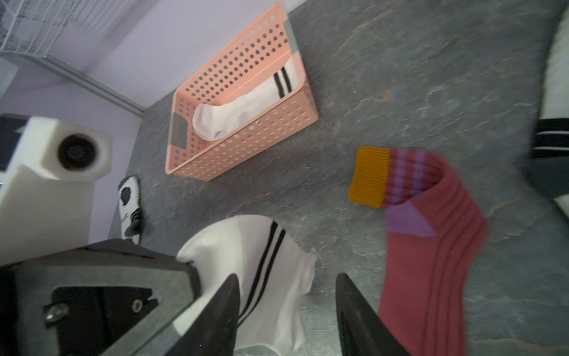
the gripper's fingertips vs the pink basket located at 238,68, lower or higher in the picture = lower
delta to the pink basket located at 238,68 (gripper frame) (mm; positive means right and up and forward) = -103, 83, 398
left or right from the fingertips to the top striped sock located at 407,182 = right
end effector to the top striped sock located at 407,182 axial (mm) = 141
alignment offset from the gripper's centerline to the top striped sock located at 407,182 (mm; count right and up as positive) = 140, -25
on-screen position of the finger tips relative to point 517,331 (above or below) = above
